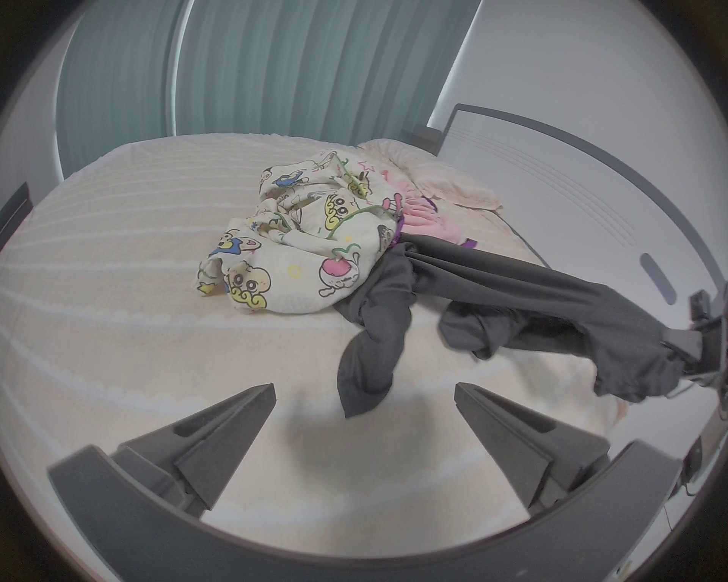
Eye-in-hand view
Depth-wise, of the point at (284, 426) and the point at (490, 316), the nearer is the point at (284, 426).
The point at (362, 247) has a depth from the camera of 185 millimeters.
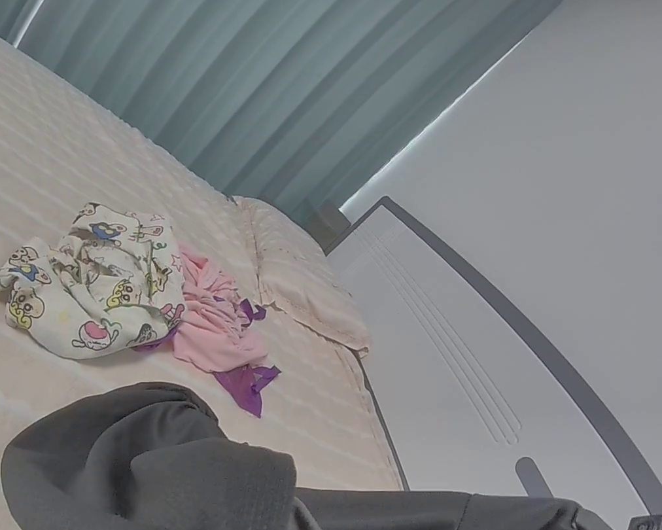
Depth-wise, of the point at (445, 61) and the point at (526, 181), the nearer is the point at (526, 181).
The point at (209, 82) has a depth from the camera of 1413 millimeters.
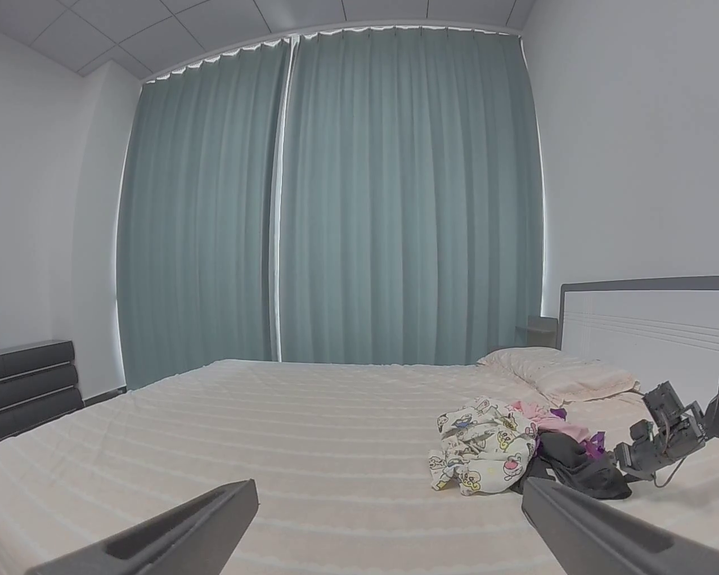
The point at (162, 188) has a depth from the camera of 2159 millimeters.
